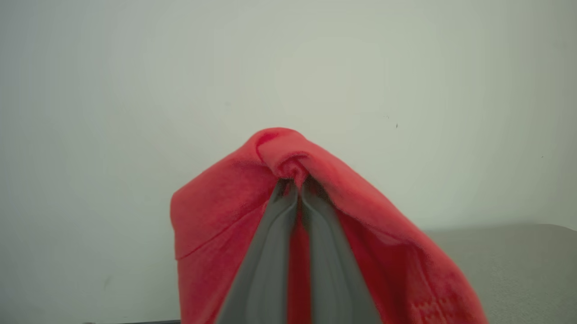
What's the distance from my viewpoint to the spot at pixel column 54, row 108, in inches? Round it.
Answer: 13 in
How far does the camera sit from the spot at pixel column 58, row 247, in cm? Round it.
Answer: 44 cm
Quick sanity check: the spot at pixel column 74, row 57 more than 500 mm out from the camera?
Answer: no
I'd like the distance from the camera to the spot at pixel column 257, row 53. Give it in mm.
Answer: 361 mm
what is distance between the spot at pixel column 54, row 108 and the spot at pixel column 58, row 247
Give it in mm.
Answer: 301 mm
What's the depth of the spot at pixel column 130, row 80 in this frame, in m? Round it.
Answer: 0.34 m
